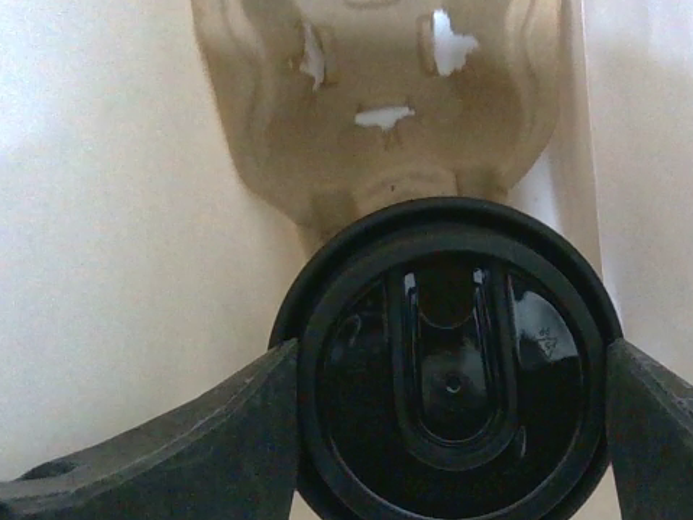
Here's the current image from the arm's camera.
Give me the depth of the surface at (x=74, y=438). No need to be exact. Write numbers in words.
twenty-six centimetres
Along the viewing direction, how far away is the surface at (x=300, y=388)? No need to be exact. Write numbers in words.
fourteen centimetres
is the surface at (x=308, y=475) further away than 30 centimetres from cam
no
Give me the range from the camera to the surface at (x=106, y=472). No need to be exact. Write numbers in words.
eight centimetres
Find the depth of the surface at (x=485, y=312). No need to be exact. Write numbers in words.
fourteen centimetres
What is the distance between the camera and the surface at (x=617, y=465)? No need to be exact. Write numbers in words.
twelve centimetres
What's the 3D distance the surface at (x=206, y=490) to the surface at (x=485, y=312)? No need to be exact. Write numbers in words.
seven centimetres
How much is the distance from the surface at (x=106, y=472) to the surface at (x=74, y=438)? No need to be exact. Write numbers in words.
twenty-one centimetres
